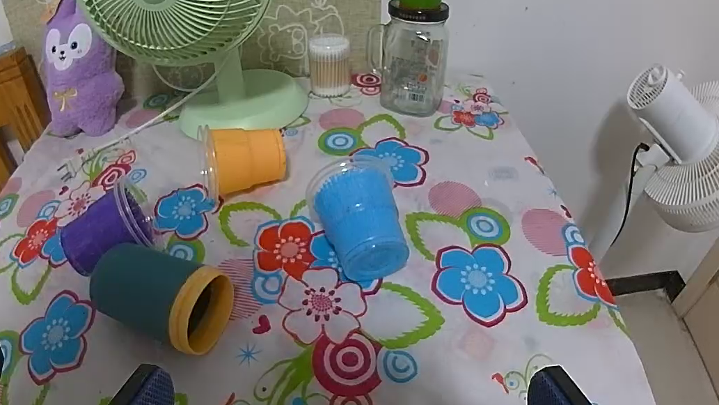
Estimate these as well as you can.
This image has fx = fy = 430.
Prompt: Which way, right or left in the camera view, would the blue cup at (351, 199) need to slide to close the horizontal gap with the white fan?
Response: Right

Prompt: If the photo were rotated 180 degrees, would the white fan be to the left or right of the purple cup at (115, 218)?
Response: Left

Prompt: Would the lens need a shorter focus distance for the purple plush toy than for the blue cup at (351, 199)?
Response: No

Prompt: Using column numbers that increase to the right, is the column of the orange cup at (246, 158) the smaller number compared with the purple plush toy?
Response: No

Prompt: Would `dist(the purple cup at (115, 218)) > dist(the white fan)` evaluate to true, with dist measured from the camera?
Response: No

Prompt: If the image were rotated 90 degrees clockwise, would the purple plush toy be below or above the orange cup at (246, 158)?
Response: Above

